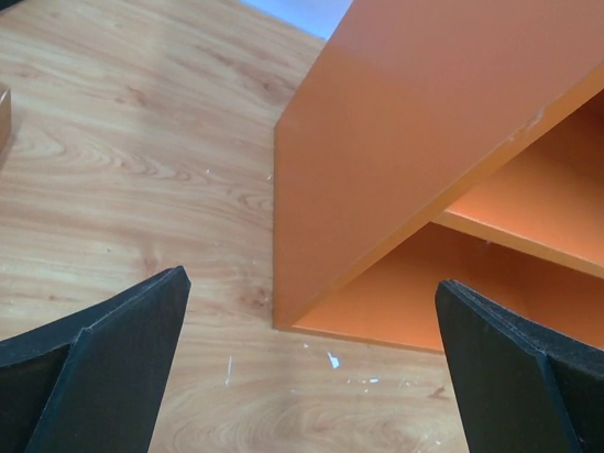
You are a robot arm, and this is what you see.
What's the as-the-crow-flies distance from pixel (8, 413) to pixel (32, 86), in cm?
37.9 cm
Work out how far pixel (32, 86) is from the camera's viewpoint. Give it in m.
0.364 m
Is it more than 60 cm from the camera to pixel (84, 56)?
Nope
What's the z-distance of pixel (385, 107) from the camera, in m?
0.274 m
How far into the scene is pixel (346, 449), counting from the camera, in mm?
327 mm
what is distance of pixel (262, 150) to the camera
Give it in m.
0.456 m
